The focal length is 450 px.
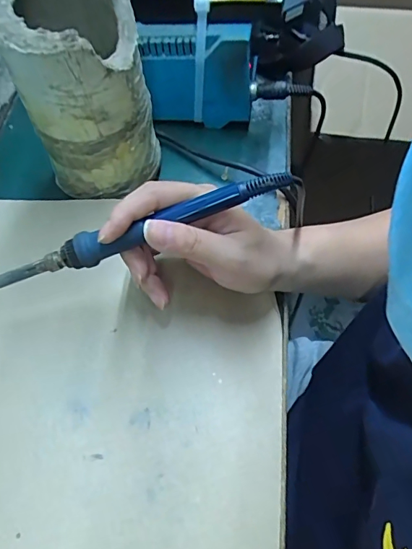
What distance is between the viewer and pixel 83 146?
350 mm

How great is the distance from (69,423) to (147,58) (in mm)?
323

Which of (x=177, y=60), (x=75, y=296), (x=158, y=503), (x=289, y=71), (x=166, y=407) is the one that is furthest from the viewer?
(x=289, y=71)

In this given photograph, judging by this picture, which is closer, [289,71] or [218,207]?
[218,207]

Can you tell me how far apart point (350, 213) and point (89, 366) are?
0.775 m

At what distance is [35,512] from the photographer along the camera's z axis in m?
0.273

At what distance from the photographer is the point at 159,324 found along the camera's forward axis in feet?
1.098

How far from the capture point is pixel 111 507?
0.899 ft

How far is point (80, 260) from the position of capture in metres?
0.285

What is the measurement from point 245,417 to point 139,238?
140mm

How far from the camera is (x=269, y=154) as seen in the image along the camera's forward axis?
0.454 m

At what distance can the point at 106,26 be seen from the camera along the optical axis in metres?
0.352

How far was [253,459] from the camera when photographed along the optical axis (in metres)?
0.286

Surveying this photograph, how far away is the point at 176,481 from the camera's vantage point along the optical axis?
28.1 centimetres

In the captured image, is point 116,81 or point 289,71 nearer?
point 116,81

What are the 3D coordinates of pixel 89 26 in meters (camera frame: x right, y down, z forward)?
(-0.089, -0.188, 0.352)

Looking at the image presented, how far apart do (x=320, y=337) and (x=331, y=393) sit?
19.5 cm

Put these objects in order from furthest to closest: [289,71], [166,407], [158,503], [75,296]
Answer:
[289,71]
[75,296]
[166,407]
[158,503]

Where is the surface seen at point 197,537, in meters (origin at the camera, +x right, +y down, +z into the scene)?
(-0.005, 0.163, 0.264)

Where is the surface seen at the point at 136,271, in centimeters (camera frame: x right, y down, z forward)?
(-4.7, -0.2, 29.7)

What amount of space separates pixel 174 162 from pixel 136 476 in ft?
0.944

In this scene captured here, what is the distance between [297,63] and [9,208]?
0.345 metres
